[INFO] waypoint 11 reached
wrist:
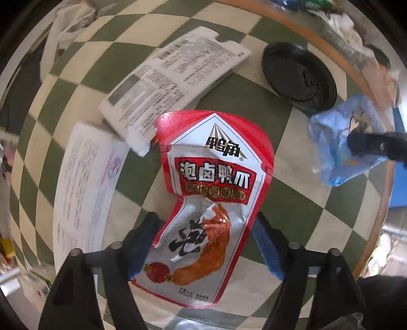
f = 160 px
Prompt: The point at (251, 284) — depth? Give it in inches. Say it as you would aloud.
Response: five inches

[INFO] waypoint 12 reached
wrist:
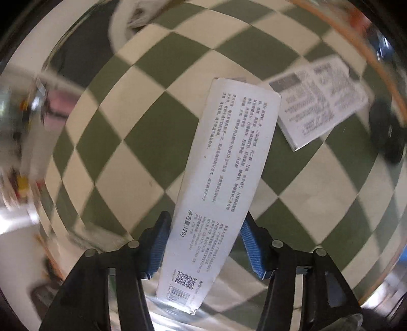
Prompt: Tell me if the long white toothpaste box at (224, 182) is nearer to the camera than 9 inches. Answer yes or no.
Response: yes

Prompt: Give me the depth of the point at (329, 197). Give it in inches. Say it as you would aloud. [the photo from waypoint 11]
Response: six inches

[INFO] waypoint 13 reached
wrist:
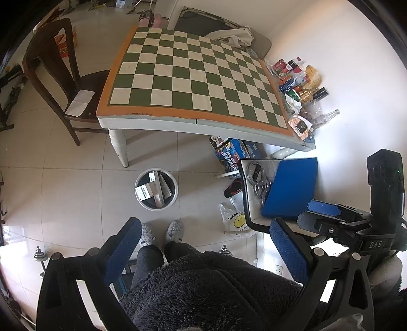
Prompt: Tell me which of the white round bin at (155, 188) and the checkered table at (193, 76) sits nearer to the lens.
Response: the checkered table

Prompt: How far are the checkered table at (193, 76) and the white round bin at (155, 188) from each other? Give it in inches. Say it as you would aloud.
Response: twenty-four inches

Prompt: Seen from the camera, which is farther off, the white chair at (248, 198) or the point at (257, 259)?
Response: the point at (257, 259)

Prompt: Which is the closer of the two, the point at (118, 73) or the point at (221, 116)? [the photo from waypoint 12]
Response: the point at (221, 116)

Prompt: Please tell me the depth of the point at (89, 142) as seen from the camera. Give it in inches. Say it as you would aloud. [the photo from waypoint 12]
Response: seven inches

